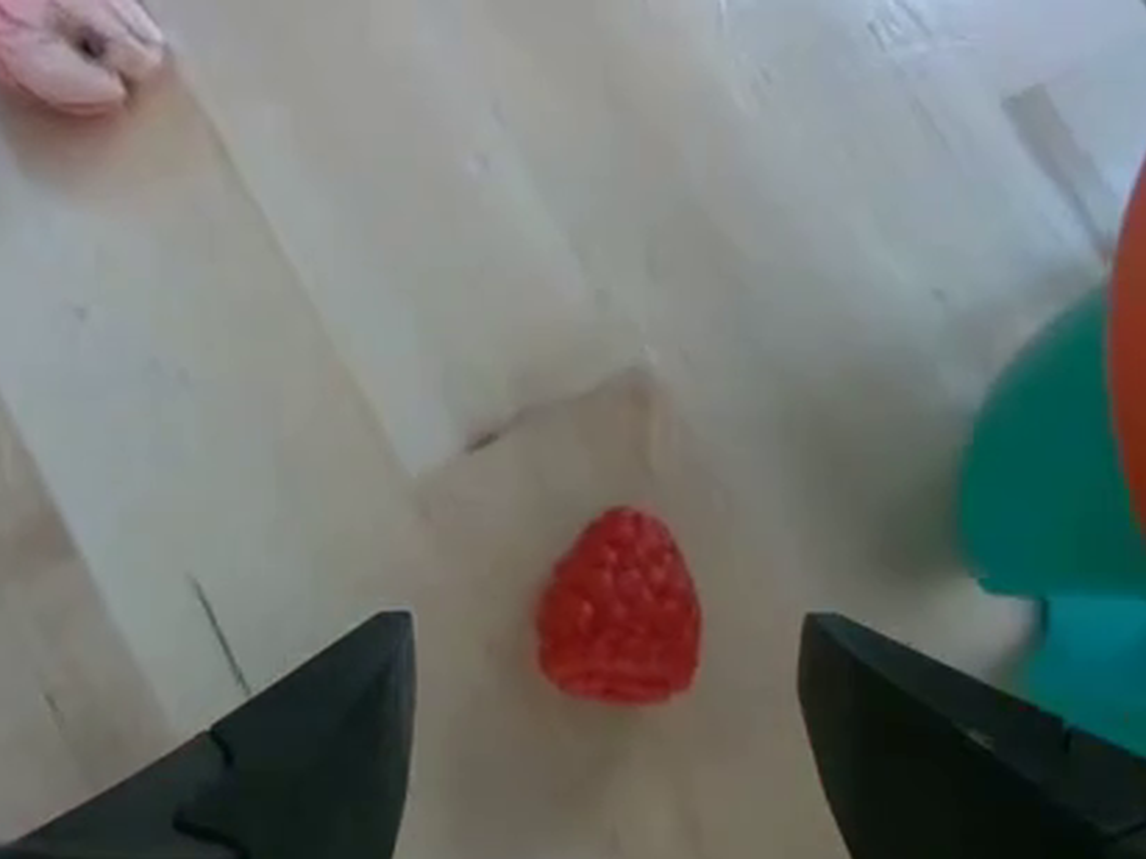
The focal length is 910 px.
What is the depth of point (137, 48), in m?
0.135
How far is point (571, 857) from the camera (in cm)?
13.1
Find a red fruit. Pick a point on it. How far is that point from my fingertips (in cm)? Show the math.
Where the fingertips would meet: pixel (633, 654), depth ≈ 10.9 cm
Red fruit: pixel (621, 599), depth ≈ 12.2 cm
Ahead = object depth − fingertip depth = 12.2 − 10.9 = 1.3 cm
Right of the fingertips ≈ 0.0 cm
Down from the fingertips ≈ -0.5 cm
Total distance = √(ahead² + right² + down²) = √(1.3² + 0.0² + (-0.5)²) = 1.4 cm
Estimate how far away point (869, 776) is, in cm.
9.1
